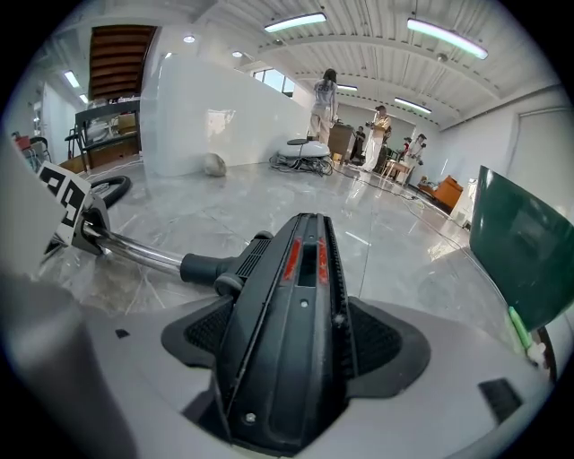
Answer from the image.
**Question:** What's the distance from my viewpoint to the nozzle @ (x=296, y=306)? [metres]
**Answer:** ~0.074 m

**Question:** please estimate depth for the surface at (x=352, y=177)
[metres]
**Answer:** ~1.275 m

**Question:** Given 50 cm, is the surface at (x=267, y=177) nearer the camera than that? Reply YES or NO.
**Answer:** NO

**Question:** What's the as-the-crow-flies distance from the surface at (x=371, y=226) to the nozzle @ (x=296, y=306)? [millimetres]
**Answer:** ~443 mm

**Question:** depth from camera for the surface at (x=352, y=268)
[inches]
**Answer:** ~9.7 in

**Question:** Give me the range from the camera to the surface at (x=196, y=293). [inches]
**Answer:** ~6.1 in

